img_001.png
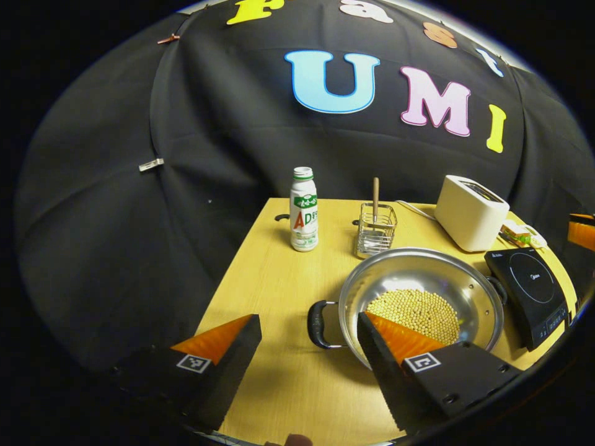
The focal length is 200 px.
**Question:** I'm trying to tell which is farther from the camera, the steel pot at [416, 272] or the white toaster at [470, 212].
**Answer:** The white toaster.

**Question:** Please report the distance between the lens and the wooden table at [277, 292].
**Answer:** Maybe 0.331 m.

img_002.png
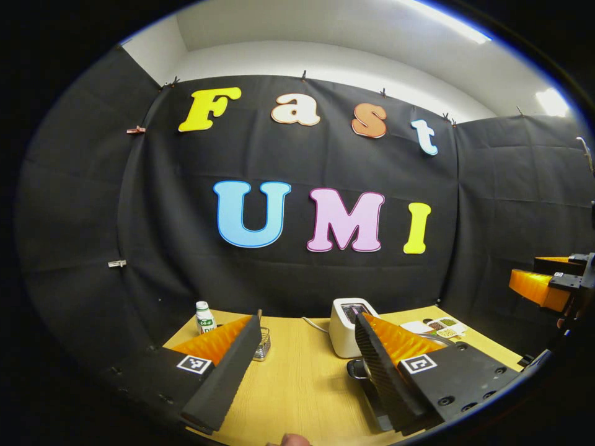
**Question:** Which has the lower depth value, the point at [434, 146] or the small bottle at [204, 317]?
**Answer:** I'd say the small bottle at [204, 317].

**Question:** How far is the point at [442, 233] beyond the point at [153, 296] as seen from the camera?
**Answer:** by 0.246 m

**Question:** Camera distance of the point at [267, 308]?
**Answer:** It's roughly 0.869 m from the lens.

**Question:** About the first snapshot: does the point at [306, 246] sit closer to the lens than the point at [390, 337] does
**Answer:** No

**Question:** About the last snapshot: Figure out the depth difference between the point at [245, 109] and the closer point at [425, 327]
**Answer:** Something like 0.312 m.

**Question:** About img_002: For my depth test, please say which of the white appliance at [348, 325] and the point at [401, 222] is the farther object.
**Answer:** Probably the point at [401, 222].

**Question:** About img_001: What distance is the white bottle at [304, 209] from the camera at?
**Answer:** Roughly 0.376 m from the viewpoint.

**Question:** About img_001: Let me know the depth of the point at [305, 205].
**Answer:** It's about 0.374 m away.

